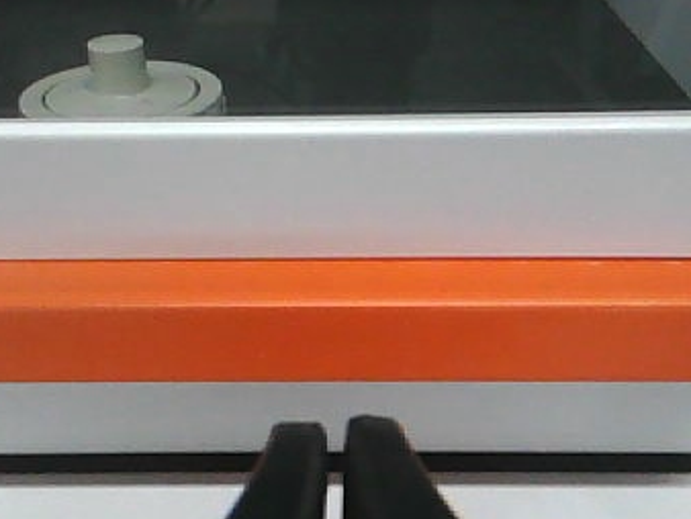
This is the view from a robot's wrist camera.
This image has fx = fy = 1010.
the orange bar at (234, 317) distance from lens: 23.1 centimeters
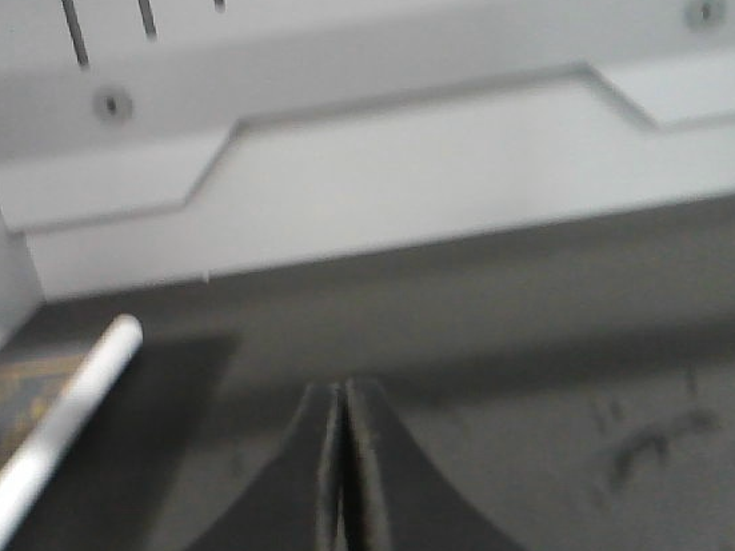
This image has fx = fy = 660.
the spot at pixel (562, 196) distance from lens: 102.9 centimeters
